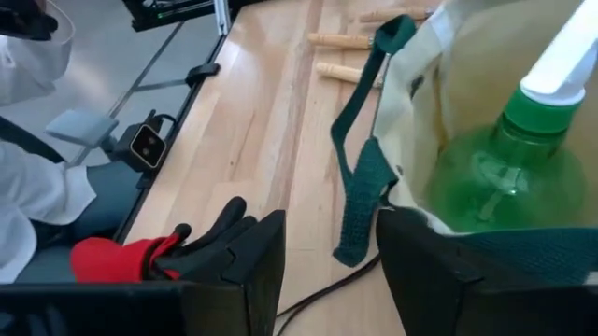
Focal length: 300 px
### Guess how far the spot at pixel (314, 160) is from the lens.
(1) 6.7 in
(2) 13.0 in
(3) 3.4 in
(2)

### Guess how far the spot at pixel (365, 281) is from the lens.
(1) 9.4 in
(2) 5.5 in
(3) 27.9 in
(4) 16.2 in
(1)

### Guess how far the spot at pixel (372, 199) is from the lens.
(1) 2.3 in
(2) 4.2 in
(2)

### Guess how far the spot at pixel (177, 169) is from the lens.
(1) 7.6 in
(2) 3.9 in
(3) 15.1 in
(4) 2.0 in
(3)

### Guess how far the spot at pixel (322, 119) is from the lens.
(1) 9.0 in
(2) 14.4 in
(2)

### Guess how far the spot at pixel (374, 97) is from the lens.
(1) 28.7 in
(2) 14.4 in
(2)

